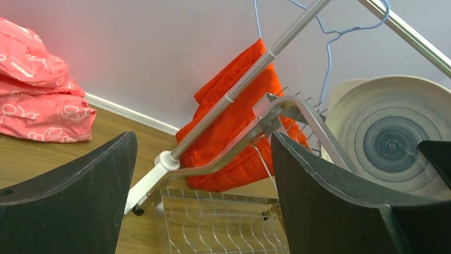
Q: depth from camera for the petal-patterned plate located at (380, 117)
(Unit: centimeters)
A: Approximately 38.9 cm.
Q: how far left or right do the fingers have to go to be in line with the petal-patterned plate located at (380, 117)
(Unit: centimeters)
A: I'd say 22.9 cm to the right.
